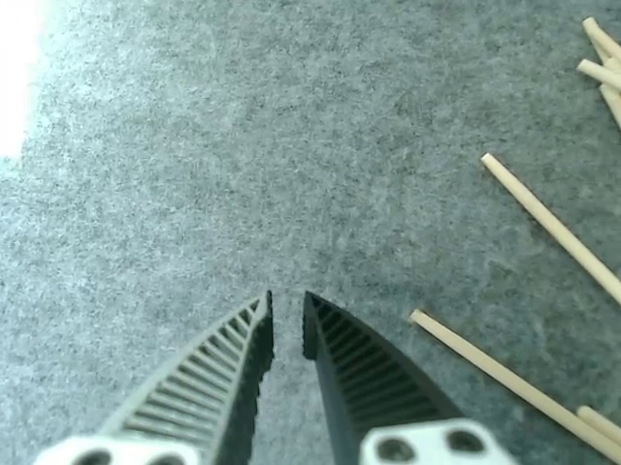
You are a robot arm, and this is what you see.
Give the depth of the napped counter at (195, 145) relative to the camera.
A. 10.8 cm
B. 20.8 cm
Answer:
B
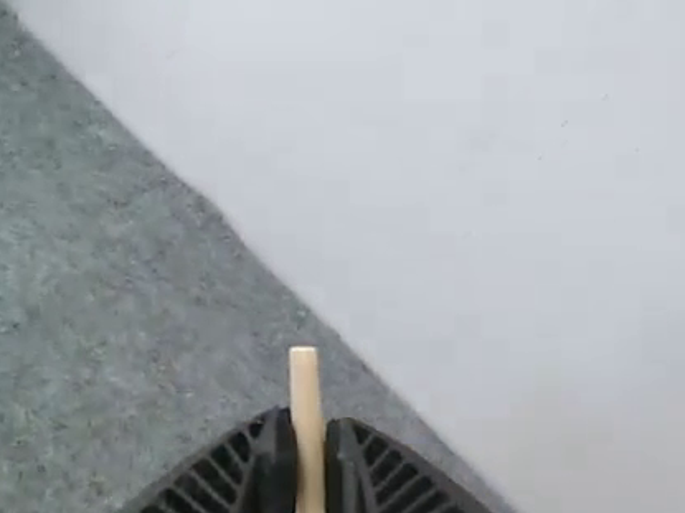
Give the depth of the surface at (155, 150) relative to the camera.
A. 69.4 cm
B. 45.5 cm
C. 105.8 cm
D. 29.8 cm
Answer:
B
